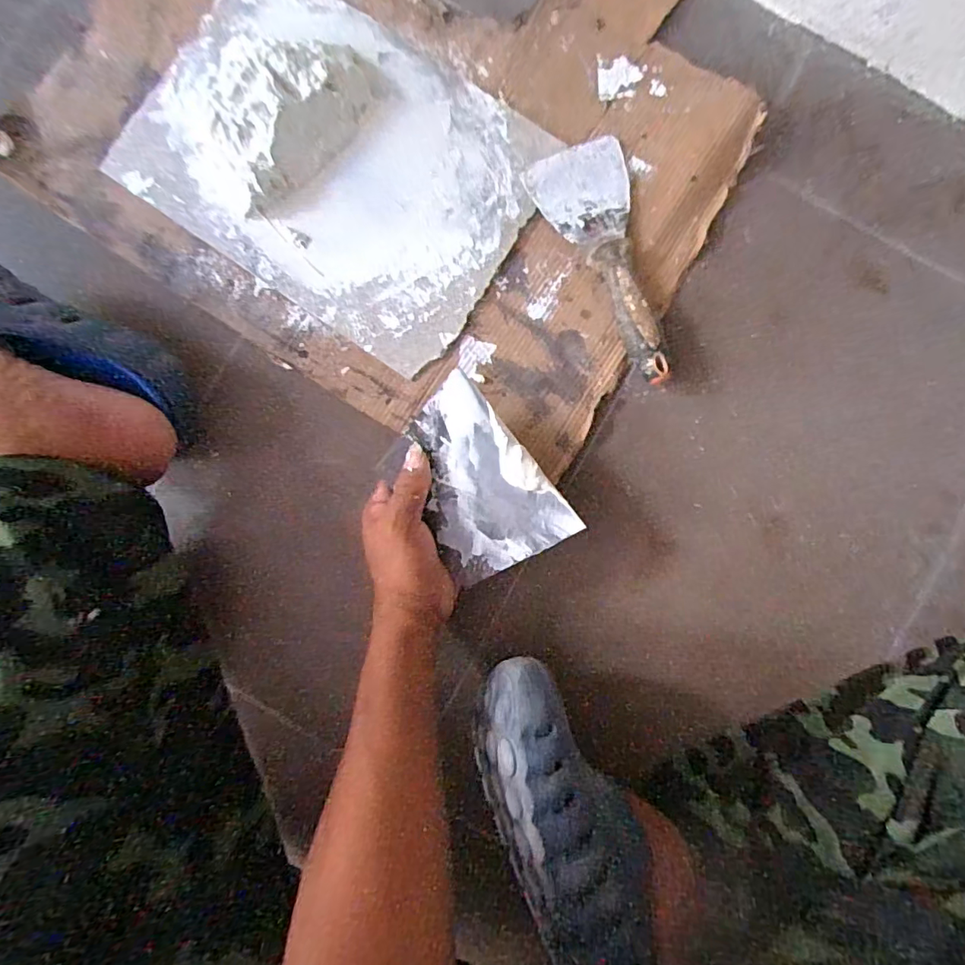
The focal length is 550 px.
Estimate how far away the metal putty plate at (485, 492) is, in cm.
40.5
